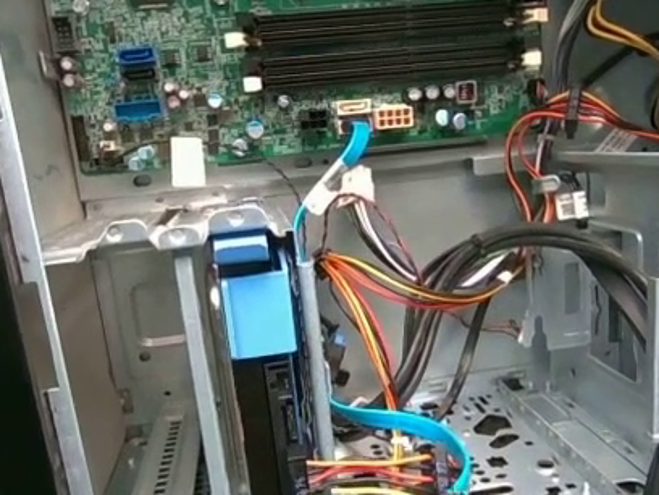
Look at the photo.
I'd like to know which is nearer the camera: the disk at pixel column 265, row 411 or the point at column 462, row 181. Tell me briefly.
It's the disk at pixel column 265, row 411.
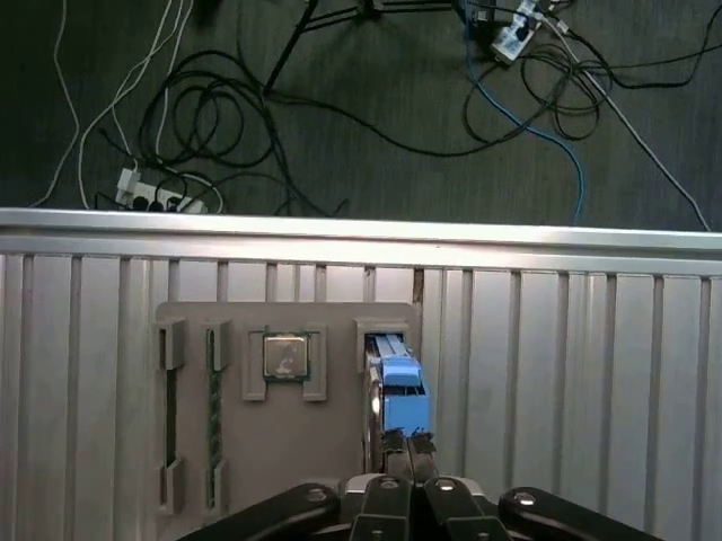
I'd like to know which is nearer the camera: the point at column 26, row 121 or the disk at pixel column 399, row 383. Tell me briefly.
It's the disk at pixel column 399, row 383.
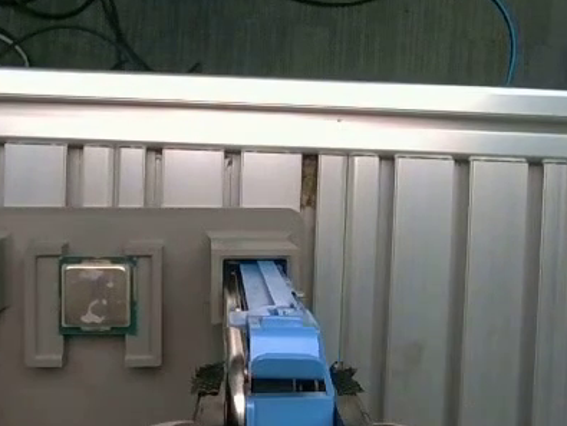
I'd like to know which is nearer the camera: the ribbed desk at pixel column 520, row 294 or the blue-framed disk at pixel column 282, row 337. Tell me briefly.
It's the blue-framed disk.
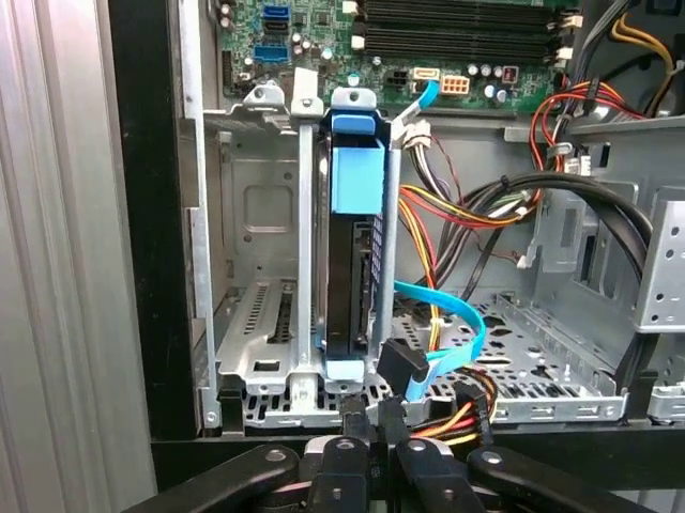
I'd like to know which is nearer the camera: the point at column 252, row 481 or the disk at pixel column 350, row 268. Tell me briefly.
It's the point at column 252, row 481.
